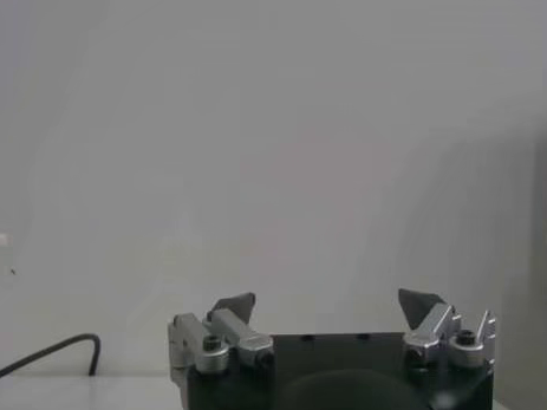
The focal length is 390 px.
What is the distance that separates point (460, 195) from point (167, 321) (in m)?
0.450

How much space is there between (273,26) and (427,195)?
0.325 meters

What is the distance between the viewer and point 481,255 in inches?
21.62

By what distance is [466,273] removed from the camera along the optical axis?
54.7 centimetres

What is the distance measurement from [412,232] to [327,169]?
15.4 cm

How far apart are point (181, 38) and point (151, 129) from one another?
0.131 meters

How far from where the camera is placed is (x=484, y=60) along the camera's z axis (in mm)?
561

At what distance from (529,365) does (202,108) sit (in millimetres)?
616

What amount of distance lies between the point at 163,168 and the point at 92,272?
0.162m

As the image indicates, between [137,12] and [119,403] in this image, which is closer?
[119,403]

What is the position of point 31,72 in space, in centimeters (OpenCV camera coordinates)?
(-31.1, -17.1, 54.4)

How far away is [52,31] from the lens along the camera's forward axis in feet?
1.796

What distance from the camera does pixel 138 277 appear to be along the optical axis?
531 mm

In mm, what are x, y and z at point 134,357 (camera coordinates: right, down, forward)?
(-181, 200, 526)

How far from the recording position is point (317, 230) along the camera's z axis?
54.2 centimetres

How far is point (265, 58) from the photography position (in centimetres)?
55.1

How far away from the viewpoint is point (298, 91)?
0.550 meters

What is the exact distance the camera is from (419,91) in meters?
0.556

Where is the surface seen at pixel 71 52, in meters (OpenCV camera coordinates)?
(-0.263, -0.200, 0.546)

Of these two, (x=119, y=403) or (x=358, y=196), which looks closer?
(x=119, y=403)
